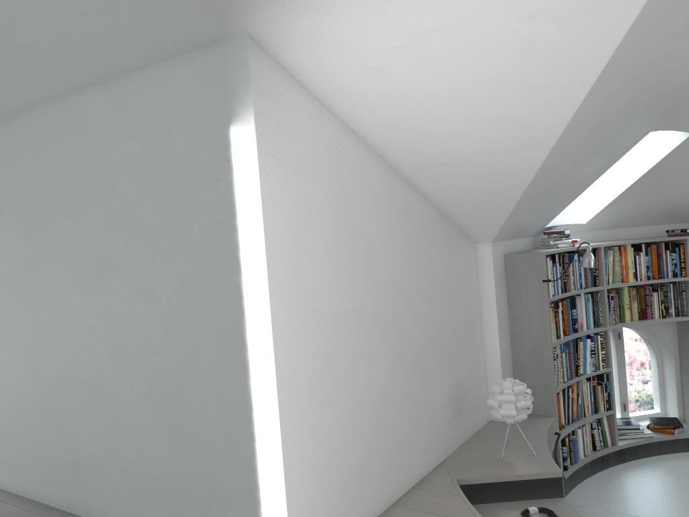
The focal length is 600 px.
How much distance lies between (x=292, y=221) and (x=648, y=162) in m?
3.64

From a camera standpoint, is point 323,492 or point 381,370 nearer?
point 323,492

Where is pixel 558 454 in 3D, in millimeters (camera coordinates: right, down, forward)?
(1773, 1765, 4933)

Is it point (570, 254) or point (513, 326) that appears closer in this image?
point (513, 326)

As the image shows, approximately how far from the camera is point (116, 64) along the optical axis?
3202 millimetres

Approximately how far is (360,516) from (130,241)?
2.00 metres

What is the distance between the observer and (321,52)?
2.83 metres

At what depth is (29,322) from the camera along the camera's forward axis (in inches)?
157

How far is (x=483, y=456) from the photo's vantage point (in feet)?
13.8

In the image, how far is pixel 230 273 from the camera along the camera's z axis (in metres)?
2.92

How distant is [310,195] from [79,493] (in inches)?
96.7

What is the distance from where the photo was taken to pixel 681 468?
5335 millimetres

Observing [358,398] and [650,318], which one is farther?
[650,318]

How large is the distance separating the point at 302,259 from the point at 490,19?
1411 mm

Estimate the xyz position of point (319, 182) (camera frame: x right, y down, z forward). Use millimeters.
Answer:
(-131, -308, 3179)

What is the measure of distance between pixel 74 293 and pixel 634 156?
461 cm

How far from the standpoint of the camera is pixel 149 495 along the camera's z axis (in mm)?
3373

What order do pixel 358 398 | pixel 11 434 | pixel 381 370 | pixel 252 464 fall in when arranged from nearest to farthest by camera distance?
pixel 252 464 < pixel 358 398 < pixel 381 370 < pixel 11 434

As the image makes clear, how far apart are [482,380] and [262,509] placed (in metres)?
2.51

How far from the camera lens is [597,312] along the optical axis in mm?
5534

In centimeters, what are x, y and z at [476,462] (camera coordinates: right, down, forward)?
(91, 153, 411)

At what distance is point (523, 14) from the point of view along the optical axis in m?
2.40

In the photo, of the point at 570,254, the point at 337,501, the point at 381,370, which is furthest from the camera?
the point at 570,254
